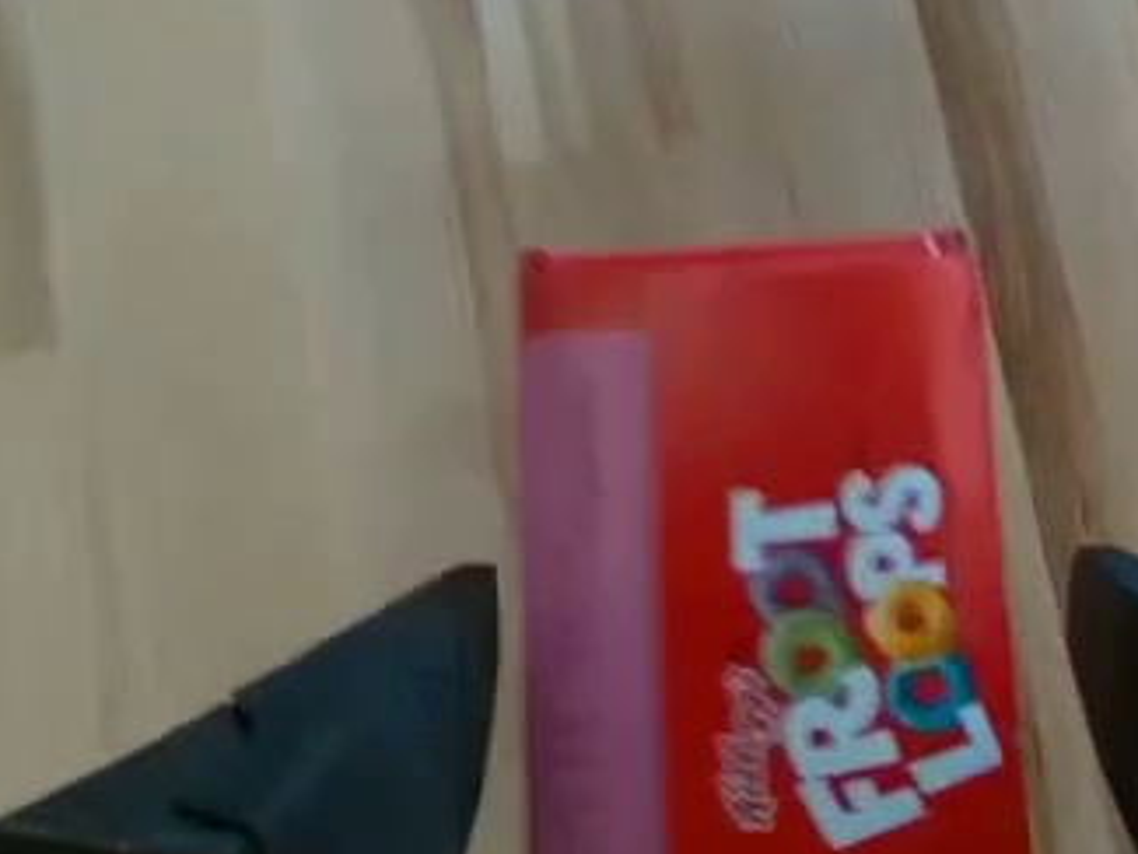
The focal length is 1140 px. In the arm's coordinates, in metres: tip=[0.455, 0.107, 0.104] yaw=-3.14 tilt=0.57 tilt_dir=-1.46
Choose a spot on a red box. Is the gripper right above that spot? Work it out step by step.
Red box: at (772, 656)
Where the gripper would land: (796, 593)
Gap right in the image ≈ -0.002 m
Gap up in the image ≈ -0.006 m
Image right, in the arm's axes = (cos(yaw), sin(yaw)) = (cos(-3.14), sin(-3.14)) = (-1.000, -0.002)
Image up, in the arm's axes = (-sin(yaw), cos(yaw)) = (0.002, -1.000)
Move = gap right * image right + gap up * image up = -0.002 * (-1.000, -0.002) + (-0.006) * (0.002, -1.000) = (0.002, 0.006) m
New position = tip + move = (0.455, 0.107) + (0.002, 0.006) = (0.457, 0.113) m
Distance to move = sqrt(0.002^2 + 0.006^2) = 0.006 m
Lined up (within 0.02 m)? 0.006 < 0.02, so yes
